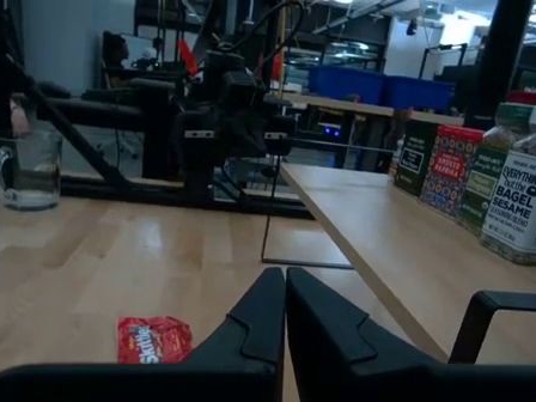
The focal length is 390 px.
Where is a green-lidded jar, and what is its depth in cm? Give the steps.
Location: (511, 131)
Edge pixels: (462, 225), (520, 104)
Span in pixels = √((520 − 462)² + (225 − 104)²) = 134 px
True span ≈ 10.6 cm
Depth = focal length × true span / span in pixels = 390 × 10.6 / 134 = 30.9 cm
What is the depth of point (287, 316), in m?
0.090
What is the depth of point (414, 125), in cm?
43.1
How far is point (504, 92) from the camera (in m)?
1.589
